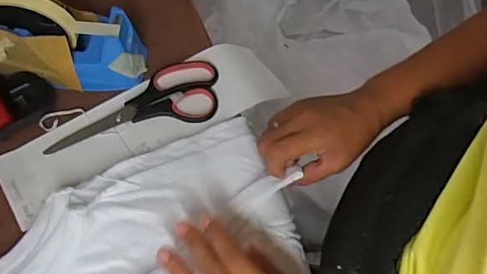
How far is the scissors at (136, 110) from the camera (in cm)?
48.1
